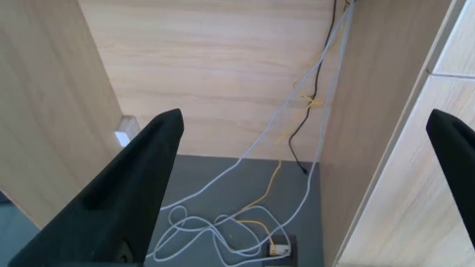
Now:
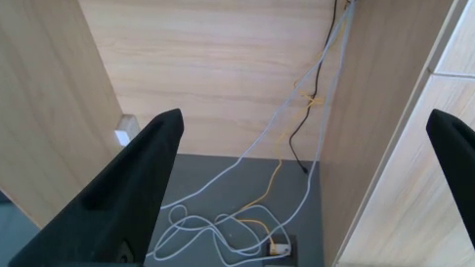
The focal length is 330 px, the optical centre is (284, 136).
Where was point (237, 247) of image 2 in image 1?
[236, 248]
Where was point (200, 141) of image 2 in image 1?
[200, 142]
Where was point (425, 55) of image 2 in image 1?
[424, 55]
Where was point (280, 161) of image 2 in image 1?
[279, 162]
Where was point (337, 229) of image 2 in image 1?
[337, 229]
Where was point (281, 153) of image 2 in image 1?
[281, 153]
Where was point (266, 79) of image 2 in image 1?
[266, 80]
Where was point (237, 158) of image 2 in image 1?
[237, 159]
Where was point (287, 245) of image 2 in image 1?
[287, 246]
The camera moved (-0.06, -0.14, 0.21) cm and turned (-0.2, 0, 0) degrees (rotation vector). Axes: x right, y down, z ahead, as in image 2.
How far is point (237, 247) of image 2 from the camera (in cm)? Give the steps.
Same point in image 1: (236, 248)
Lens distortion: small
Corrected for the turn = (236, 248) rotated by (0.2, 0, 0) degrees = (236, 247)
Shift in x = 236 - 237 = -1 px, too small to triangulate
Depth ≈ 107.3 cm
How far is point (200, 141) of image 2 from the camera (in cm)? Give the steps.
Same point in image 1: (200, 142)
Lens distortion: small
Corrected for the turn = (200, 142) rotated by (0.2, 0, 0) degrees = (200, 141)
Shift in x = 200 - 200 = 0 px, too small to triangulate
Depth ≈ 124.6 cm
